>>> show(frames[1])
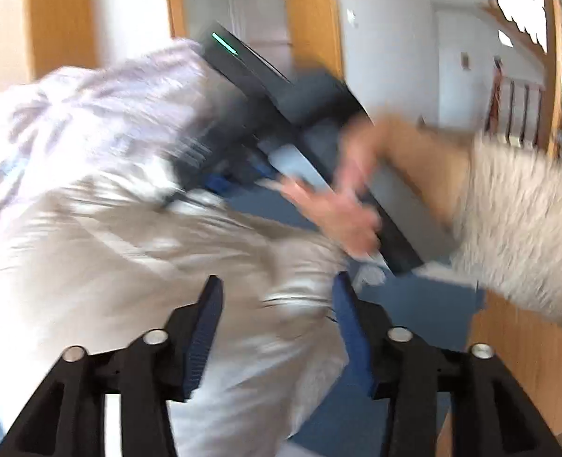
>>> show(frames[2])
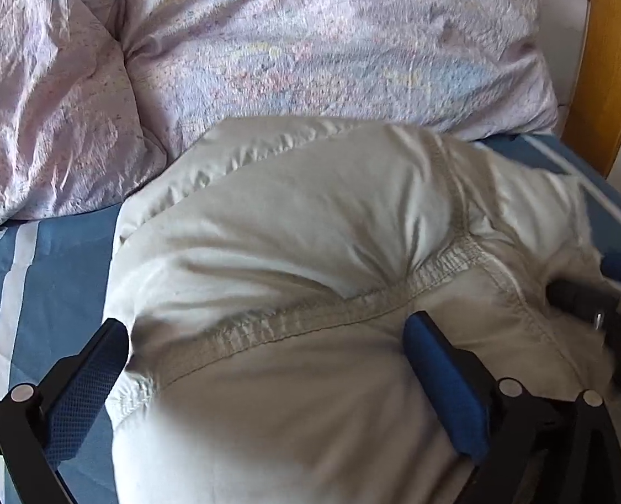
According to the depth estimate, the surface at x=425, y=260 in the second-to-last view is 13.8 cm from the camera.
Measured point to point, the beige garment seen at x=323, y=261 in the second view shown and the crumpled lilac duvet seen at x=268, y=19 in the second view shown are 27.2 cm apart.
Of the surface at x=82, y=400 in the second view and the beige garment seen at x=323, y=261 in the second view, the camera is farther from the beige garment seen at x=323, y=261 in the second view.
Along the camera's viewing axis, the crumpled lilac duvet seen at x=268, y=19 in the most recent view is 26.8 cm out.
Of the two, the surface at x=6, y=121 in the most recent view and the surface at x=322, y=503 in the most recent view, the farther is the surface at x=6, y=121 in the most recent view.
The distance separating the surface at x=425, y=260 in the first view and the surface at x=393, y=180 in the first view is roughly 4.6 cm.
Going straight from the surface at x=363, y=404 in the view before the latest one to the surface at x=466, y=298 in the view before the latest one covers 16.8 cm.
